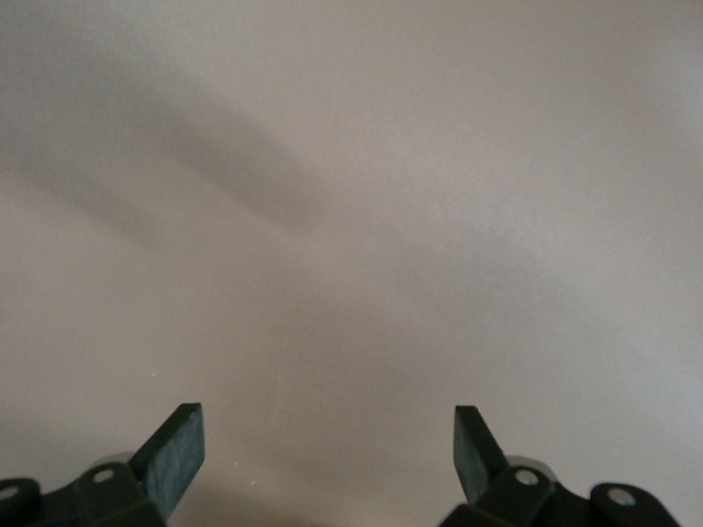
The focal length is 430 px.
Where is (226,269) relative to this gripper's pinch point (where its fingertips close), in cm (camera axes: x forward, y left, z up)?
(10.8, 7.2, 6.1)

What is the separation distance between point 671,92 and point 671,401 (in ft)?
0.84

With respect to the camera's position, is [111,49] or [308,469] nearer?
[111,49]

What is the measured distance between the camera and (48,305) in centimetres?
26.9

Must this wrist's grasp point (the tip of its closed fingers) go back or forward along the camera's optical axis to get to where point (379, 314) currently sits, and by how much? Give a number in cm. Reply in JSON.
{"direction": "forward", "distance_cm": 13.3}

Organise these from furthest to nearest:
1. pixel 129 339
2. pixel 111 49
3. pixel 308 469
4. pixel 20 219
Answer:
pixel 308 469
pixel 129 339
pixel 20 219
pixel 111 49

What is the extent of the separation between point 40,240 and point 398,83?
231mm

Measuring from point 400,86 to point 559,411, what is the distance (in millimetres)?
286

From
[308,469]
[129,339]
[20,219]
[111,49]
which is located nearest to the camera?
[111,49]

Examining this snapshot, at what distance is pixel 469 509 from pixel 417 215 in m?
0.20

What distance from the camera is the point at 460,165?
0.861 ft

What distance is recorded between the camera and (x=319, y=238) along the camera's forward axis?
27.1 cm

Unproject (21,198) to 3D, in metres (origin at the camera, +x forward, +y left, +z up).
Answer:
(0.243, 0.192, 0.040)

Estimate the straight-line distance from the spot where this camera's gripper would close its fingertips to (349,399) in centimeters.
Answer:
16.3

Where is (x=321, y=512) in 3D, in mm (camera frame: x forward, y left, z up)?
(368, 29, -212)

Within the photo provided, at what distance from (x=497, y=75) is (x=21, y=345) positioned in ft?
1.13

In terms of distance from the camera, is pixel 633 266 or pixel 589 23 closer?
pixel 589 23

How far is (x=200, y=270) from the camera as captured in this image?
0.27 meters

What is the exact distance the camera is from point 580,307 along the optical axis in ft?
1.02

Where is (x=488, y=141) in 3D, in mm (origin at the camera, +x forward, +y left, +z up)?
(258, -81, 77)

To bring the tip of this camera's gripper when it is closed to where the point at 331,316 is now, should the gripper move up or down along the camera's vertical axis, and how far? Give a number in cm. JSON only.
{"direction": "up", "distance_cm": 2.9}

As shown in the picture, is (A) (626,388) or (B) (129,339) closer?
(B) (129,339)

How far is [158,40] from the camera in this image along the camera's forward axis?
0.721 feet

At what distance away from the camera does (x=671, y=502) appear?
1.354 feet

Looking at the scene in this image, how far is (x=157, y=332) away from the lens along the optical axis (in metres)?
0.28

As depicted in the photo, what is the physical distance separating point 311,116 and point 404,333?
0.521 feet

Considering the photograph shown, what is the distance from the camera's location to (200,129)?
0.783 feet
